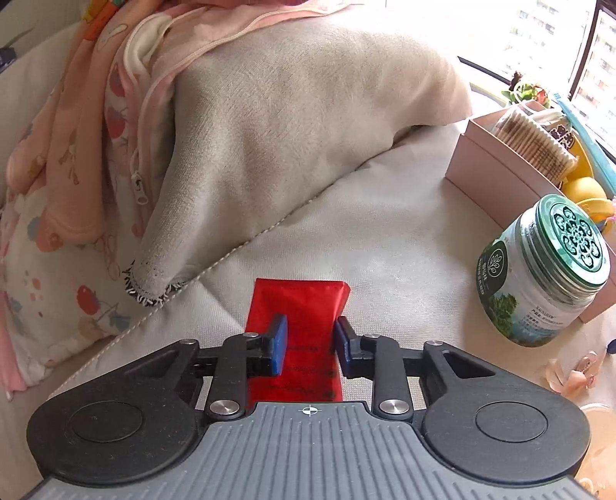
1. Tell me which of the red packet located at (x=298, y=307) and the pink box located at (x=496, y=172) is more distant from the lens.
pink box
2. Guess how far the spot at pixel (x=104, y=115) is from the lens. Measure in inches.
5.4
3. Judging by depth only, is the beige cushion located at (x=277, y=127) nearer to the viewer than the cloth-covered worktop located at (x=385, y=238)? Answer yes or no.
Yes
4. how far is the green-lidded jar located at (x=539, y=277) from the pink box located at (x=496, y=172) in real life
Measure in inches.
4.5
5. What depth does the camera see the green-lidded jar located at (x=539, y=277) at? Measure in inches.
4.6
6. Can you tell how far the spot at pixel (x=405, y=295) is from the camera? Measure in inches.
7.2
